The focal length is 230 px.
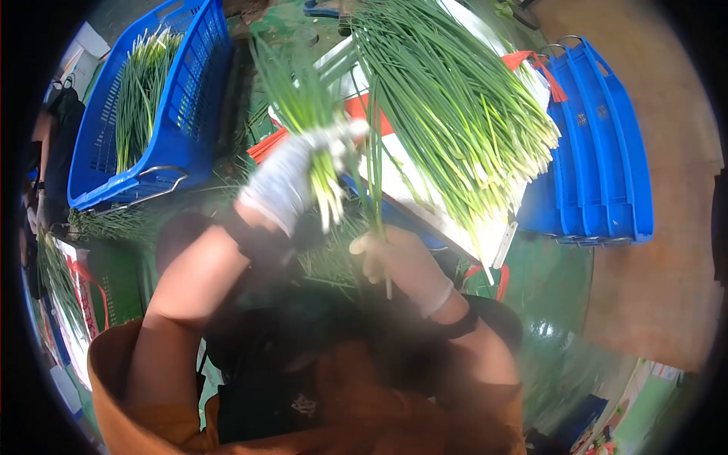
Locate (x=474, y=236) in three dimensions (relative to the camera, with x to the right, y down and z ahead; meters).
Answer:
(0.160, 0.012, 0.359)

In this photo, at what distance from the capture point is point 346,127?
230 millimetres

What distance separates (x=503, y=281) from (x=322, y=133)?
0.85 m

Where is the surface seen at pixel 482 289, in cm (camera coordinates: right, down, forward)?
(38.2, 22.2, 76.9)

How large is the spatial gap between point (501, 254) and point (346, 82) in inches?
15.62

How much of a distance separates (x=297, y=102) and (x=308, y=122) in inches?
1.42

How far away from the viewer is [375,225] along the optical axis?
0.28 metres

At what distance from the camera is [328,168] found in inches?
9.26

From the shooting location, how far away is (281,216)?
0.677ft

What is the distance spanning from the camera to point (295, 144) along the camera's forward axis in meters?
0.20

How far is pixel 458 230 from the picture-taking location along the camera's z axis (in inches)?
13.80

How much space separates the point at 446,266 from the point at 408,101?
0.53m

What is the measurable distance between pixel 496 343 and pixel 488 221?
208 mm

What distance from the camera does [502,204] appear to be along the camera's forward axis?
368mm

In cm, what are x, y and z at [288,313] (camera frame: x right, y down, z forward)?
(-13.4, 12.8, 31.8)

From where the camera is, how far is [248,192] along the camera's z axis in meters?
0.19

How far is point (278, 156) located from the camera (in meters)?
0.20
